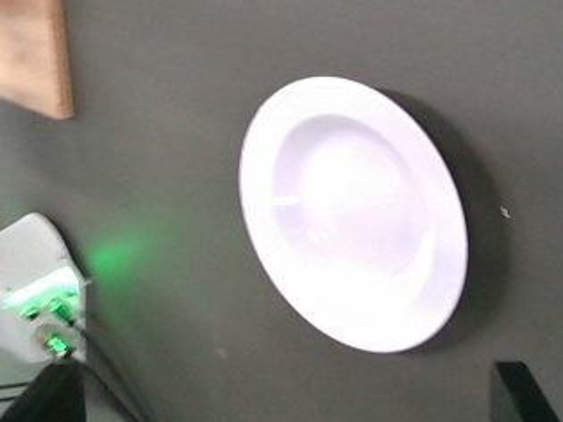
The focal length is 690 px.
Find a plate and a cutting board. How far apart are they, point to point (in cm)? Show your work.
Plate: pixel (347, 194), depth ~ 55.2 cm
Cutting board: pixel (2, 45), depth ~ 86.6 cm
Gap in the image plane ~ 45.2 cm
Depth gap = 86.6 - 55.2 = 31.4 cm
Total distance = sqrt(gap in the image plane**2 + depth gap**2) = sqrt(45.2**2 + 31.4**2) = 55.0 cm
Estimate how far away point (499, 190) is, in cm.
47.3
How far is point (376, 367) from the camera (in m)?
0.591
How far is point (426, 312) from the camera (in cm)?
49.6
